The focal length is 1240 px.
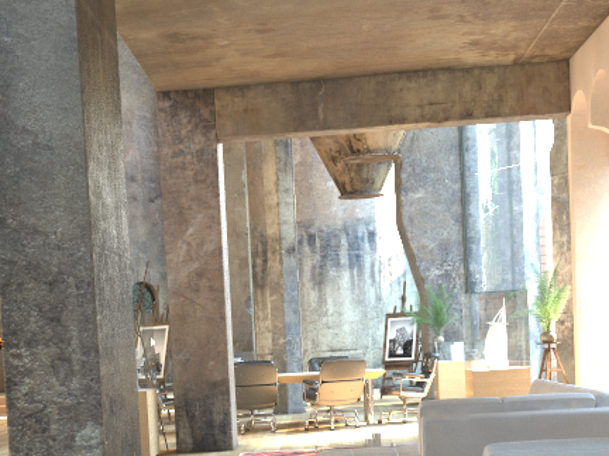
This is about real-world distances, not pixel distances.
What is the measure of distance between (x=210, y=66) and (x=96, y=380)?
7.27 meters

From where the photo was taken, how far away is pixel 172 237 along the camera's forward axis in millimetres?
13317

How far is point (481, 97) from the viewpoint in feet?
43.9

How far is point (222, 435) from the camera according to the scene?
517 inches

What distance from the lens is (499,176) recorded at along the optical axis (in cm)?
4626

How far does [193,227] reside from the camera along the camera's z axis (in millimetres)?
13323

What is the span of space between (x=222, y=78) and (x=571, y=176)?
12.3ft

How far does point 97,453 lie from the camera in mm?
5505

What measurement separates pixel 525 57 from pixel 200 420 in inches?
195

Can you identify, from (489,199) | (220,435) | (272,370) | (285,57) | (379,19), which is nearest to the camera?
(379,19)

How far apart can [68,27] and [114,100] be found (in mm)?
927

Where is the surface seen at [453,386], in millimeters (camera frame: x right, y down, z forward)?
(2090, 2229, 17533)

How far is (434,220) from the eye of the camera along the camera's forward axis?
19757 mm

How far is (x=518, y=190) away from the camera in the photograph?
93.5ft

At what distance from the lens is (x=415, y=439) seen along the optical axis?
1339 centimetres

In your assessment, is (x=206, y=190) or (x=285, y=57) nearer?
(x=285, y=57)

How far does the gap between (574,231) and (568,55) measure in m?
1.76

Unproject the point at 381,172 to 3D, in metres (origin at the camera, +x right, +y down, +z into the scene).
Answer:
(1.34, -0.94, 22.57)

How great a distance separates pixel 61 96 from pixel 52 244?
2.16 ft

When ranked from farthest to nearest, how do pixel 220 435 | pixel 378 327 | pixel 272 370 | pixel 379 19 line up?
pixel 378 327, pixel 272 370, pixel 220 435, pixel 379 19

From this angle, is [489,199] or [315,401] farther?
[489,199]

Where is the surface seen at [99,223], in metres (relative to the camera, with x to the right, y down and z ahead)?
(-0.96, -0.02, 5.82)

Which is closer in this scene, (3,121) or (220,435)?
(3,121)
